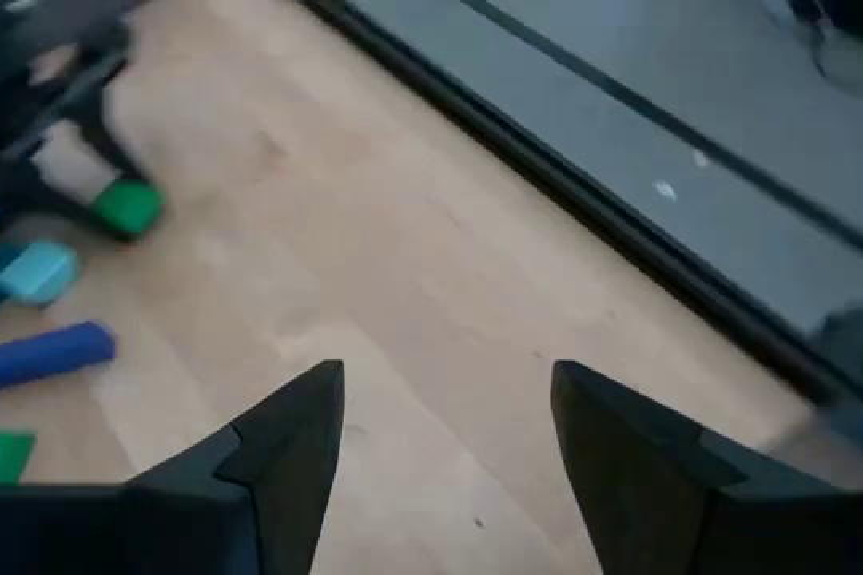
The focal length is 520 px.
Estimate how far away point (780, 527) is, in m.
0.050
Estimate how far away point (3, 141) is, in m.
0.286
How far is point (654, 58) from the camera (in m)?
1.712
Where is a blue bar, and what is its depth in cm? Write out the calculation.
Pixel: (35, 355)
Opposite edges: (30, 337), (40, 377)
Span in the image = sqrt((40 - 30)**2 + (377 - 337)**2) = 41 px
True span ~ 2.3 cm
Distance = focal length * true span / span in the image = 520 * 2.3 / 41 = 29.2 cm
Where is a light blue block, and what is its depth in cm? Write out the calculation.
Pixel: (37, 273)
Opposite edges: (20, 254), (59, 293)
Span in the image = sqrt((59 - 20)**2 + (293 - 254)**2) = 55 px
True span ~ 3.4 cm
Distance = focal length * true span / span in the image = 520 * 3.4 / 55 = 32.1 cm
